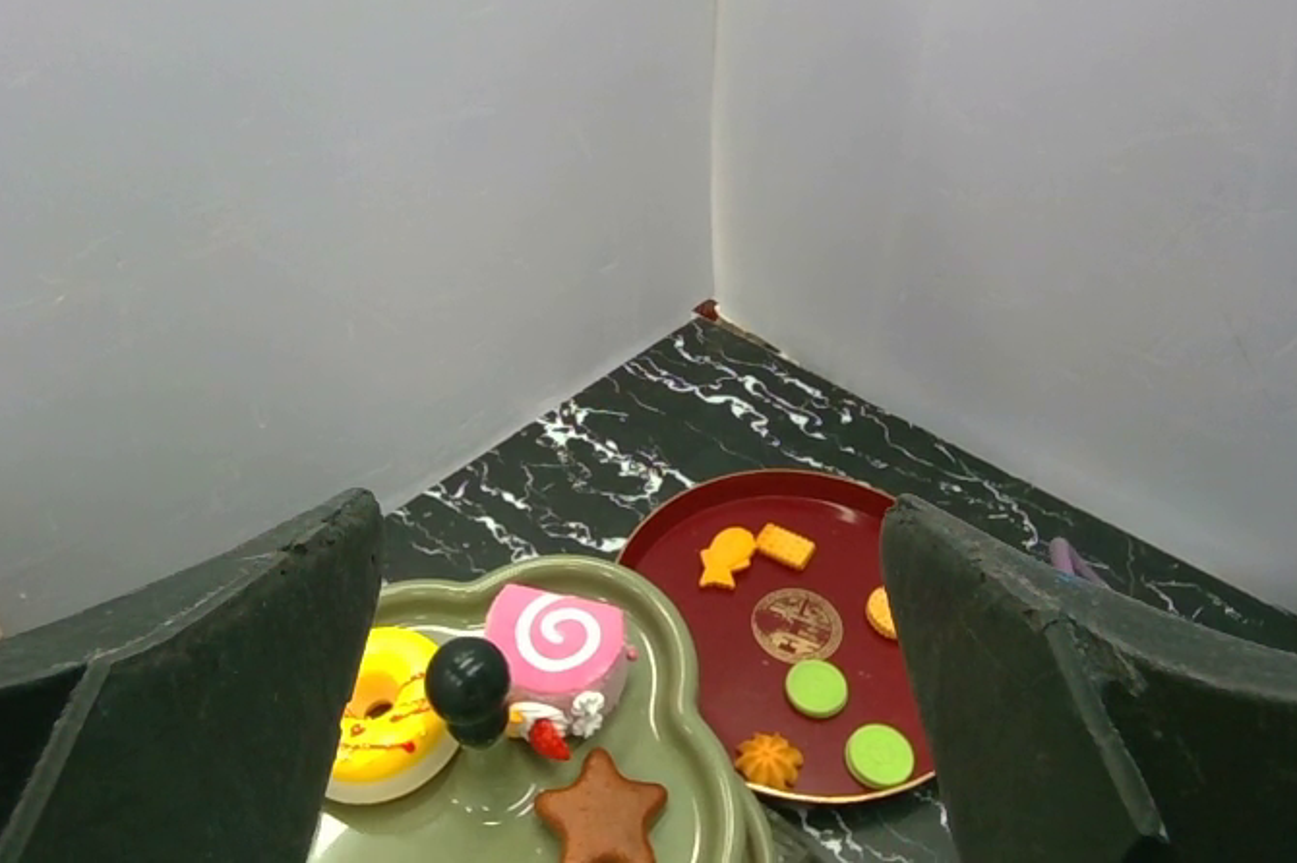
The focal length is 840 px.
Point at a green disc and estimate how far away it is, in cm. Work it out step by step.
Position in the image: (877, 747)
Opposite edges: (846, 756), (912, 756)
Span in pixels = 912 - 846 = 66 px
Physical span: about 4.5 cm
Distance = focal length * physical span / span in pixels = 840 * 4.5 / 66 = 57.3 cm
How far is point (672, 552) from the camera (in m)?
0.718
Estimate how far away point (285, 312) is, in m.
0.636
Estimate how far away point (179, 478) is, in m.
0.629
